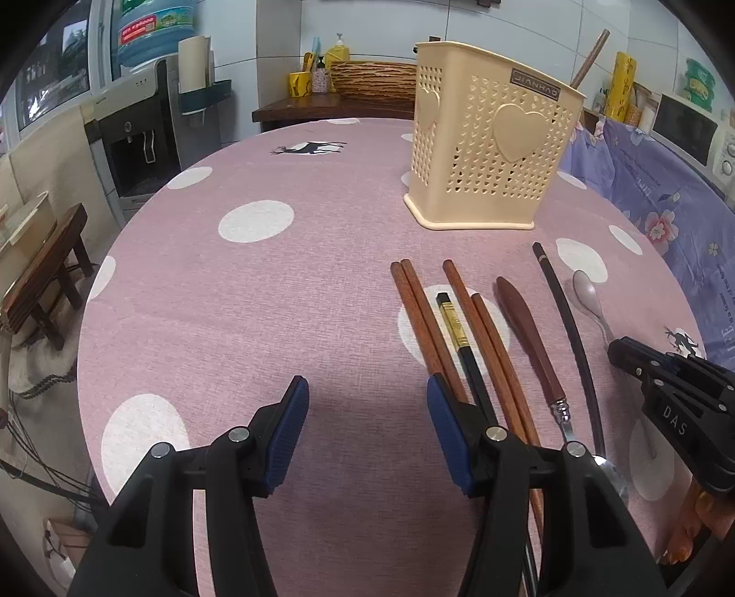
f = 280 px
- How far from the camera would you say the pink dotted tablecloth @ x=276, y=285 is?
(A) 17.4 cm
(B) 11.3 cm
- (A)
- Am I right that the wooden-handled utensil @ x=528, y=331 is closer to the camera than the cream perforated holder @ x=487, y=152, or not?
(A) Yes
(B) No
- (A)
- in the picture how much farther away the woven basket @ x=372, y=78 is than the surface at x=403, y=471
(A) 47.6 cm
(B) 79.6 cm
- (A)
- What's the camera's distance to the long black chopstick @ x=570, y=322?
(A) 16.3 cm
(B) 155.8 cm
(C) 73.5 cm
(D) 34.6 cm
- (A)
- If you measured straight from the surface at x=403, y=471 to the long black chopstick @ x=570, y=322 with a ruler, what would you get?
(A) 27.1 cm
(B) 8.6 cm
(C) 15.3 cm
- (C)
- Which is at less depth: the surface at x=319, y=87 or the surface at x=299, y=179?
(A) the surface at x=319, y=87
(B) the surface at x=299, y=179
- (B)
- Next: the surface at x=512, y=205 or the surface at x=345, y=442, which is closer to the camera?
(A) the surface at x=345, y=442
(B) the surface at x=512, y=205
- (A)
